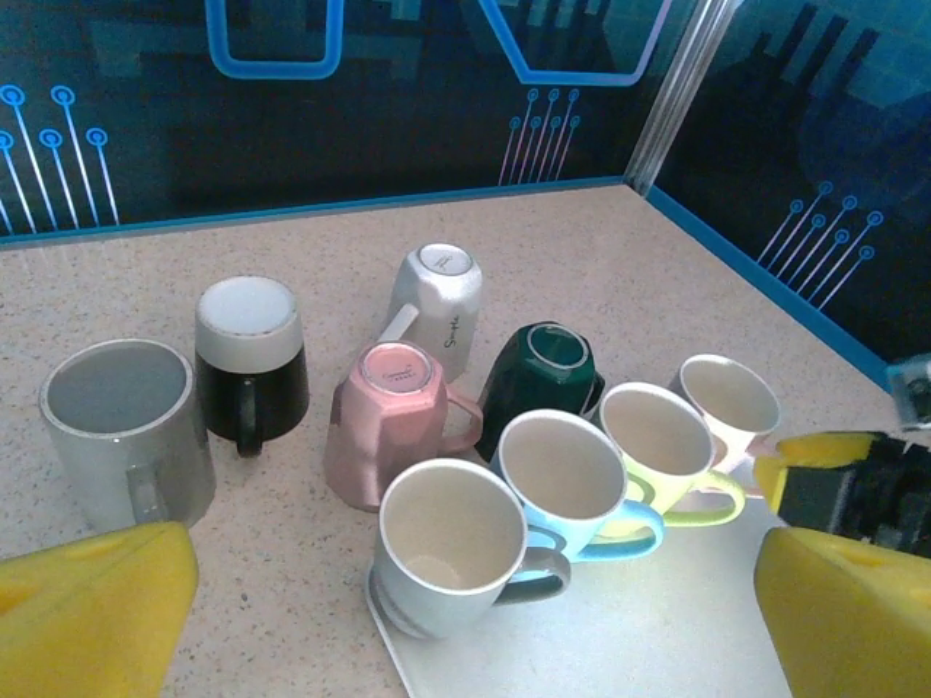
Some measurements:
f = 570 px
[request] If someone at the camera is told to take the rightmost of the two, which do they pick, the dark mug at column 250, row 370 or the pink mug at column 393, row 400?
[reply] the pink mug
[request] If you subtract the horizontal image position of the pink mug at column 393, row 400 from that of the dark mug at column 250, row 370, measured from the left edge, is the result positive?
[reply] no
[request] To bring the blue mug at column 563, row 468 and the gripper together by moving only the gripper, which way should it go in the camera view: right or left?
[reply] right
